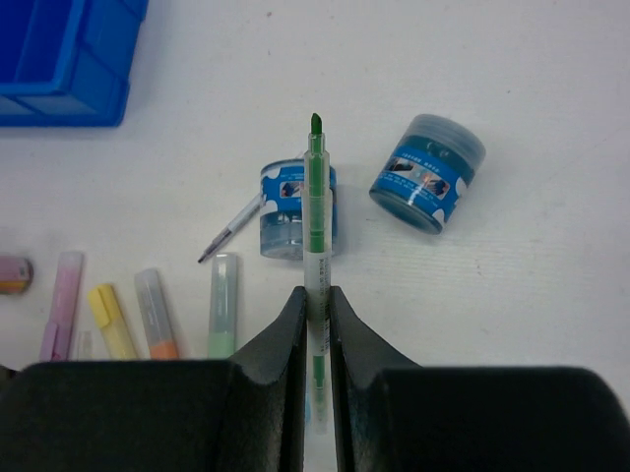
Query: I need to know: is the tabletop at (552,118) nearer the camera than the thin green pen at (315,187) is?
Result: No.
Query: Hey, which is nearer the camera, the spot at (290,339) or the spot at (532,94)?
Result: The spot at (290,339), I think.
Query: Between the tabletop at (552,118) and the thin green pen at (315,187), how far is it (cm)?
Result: About 28.8cm.
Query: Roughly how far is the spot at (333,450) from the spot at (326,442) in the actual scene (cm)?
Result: ~0.9cm
